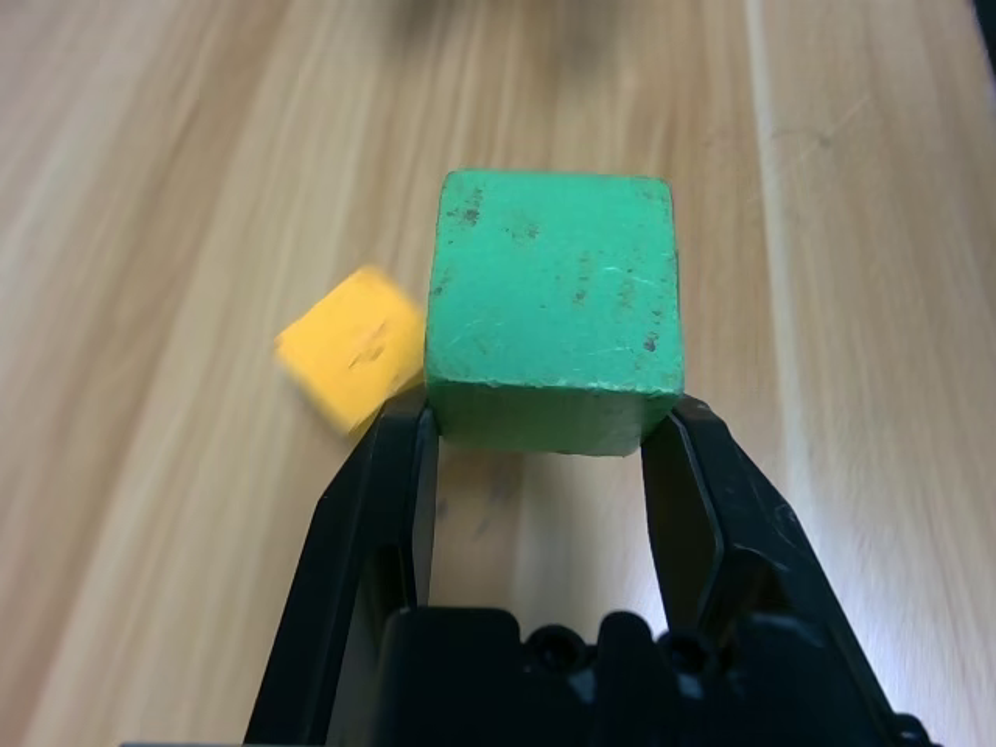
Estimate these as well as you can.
1. How far from the camera would you say the green block is? Roughly is fine.
4 inches
2. Does the green block stretch wider than 0.61 inches? (Y/N)
Y
